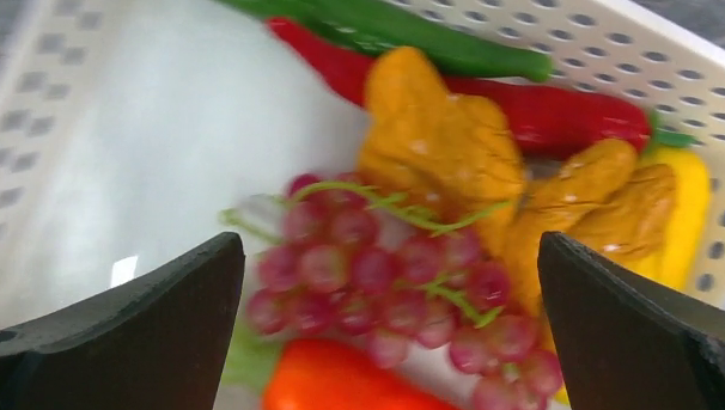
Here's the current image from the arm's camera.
the grapes located at (370, 307) range from camera	20.0 centimetres.
the point at (25, 215) depth value	21.0 centimetres.
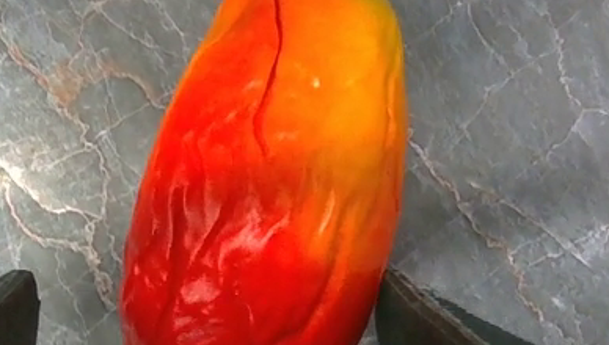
the point at (267, 80) range from camera	13.1 centimetres.
the point at (528, 132) depth value	18.4 centimetres.
